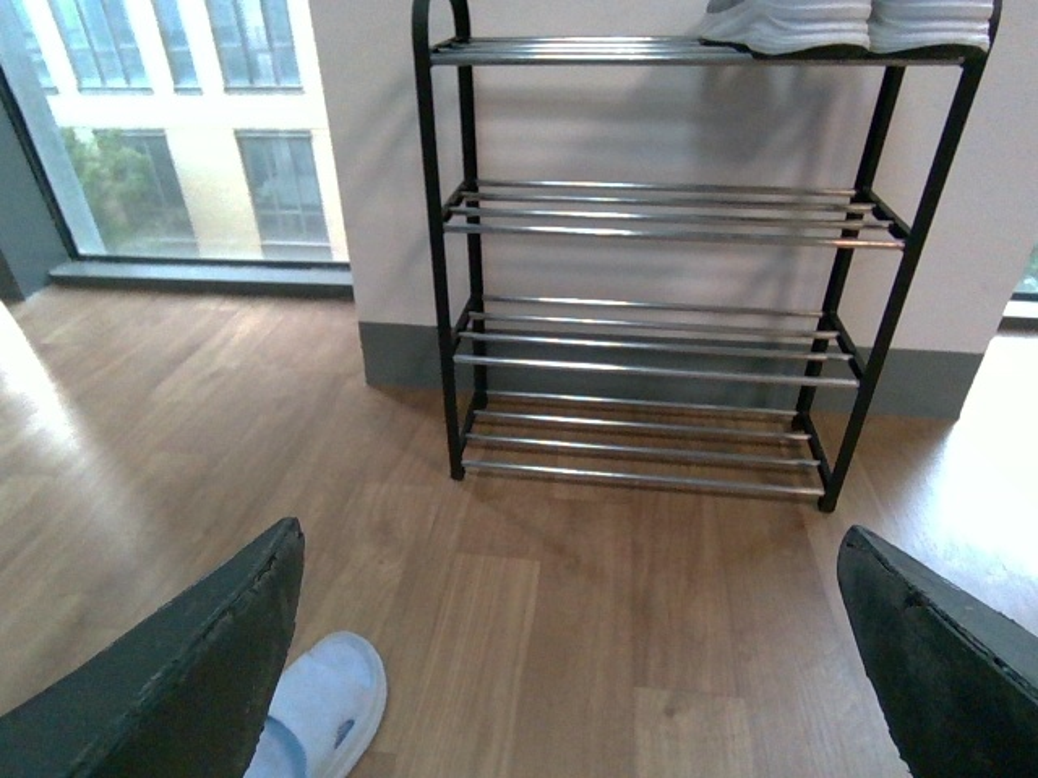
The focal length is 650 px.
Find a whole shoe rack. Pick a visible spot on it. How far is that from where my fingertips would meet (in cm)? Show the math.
Where the fingertips would meet: pixel (570, 541), depth ~ 10.0 cm
Whole shoe rack: pixel (513, 430), depth ~ 99.0 cm
Ahead = object depth - fingertip depth = 99.0 - 10.0 = 89.0 cm
Right of the fingertips ~ -1.7 cm
Down from the fingertips ~ 2.9 cm
Total distance = sqrt(ahead**2 + right**2 + down**2) = sqrt(89.0**2 + (-1.7)**2 + 2.9**2) = 89.1 cm
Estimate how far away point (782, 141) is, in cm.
77.9
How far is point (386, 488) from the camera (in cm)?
87.4
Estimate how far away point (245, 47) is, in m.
1.273
